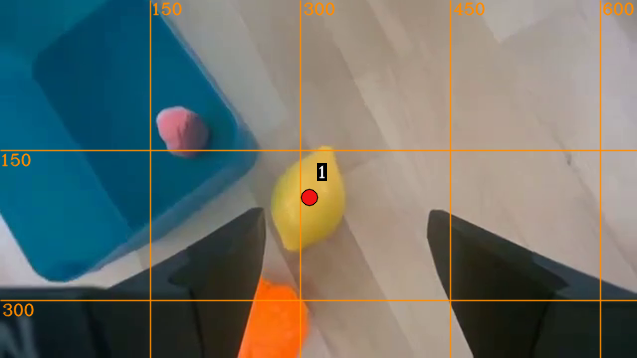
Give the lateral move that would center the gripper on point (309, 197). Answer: left: 0.015 m
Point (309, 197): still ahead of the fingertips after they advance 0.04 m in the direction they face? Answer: yes
